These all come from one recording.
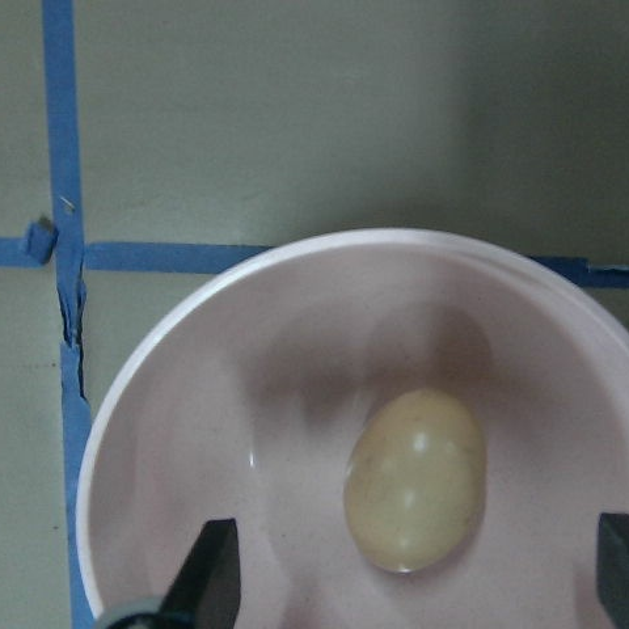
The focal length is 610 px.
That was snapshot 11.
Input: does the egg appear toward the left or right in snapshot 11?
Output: Right.
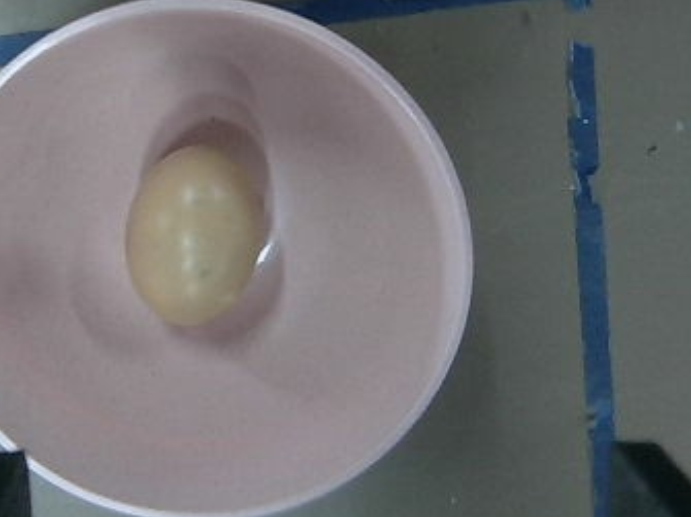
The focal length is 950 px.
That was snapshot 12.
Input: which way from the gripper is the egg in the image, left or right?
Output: Left.
